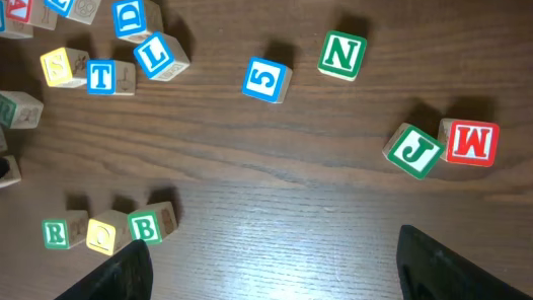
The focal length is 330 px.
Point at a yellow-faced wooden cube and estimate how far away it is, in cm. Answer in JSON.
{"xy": [63, 63], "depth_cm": 30.3}
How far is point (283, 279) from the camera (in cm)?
30.3
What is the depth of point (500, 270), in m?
0.258
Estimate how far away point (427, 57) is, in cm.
25.5
